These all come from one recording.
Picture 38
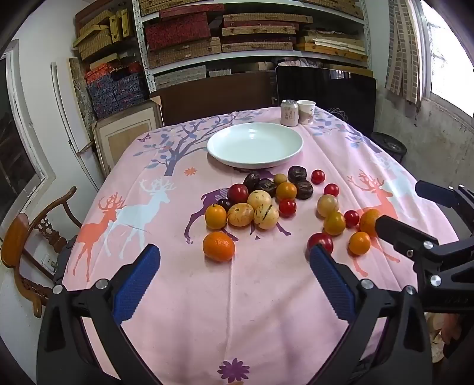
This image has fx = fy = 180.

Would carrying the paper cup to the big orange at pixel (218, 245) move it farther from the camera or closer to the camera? Closer
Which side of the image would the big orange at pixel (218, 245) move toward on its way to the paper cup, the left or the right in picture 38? Right
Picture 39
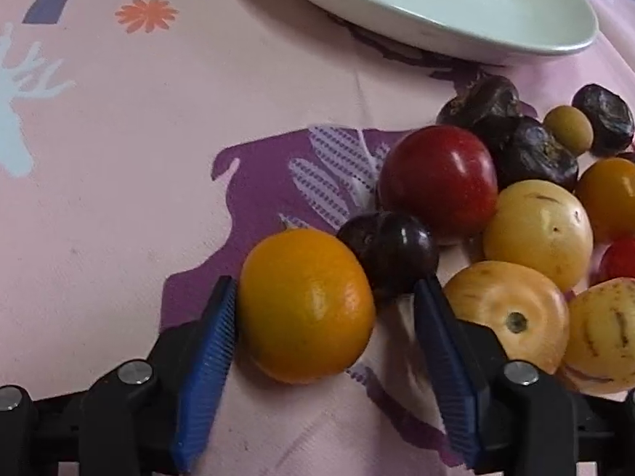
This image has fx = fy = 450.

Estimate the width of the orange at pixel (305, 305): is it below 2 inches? Yes
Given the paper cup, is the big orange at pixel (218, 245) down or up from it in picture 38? Down
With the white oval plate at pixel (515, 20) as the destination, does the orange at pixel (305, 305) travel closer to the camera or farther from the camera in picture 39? Farther
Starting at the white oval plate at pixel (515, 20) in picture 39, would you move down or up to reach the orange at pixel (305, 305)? Down
